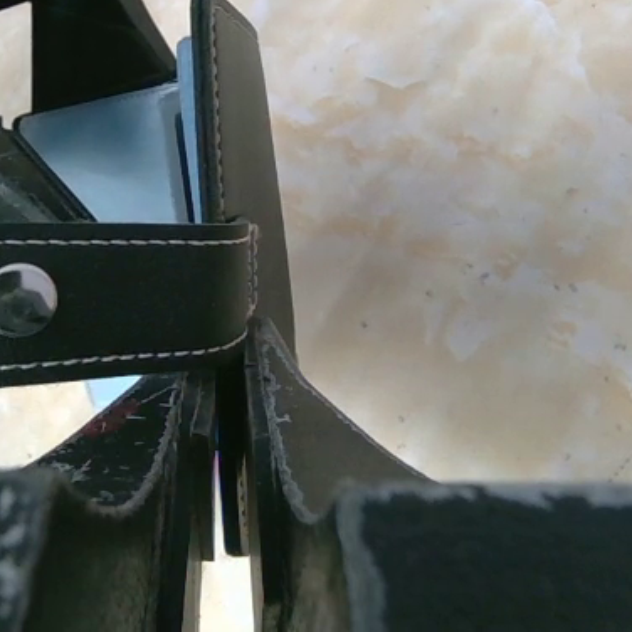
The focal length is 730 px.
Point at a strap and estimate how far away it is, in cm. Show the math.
Pixel: (142, 308)
Opposite edges: (85, 223), (86, 376)
Apparent size = √((86 − 85)² + (376 − 223)²) = 153 px
Actual size ≈ 2.1 cm
Distance from the camera = focal length × actual size ÷ apparent size = 730 × 2.1 ÷ 153 = 10.0 cm
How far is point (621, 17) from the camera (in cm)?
24.3
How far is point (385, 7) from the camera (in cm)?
30.2
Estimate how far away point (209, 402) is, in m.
0.100
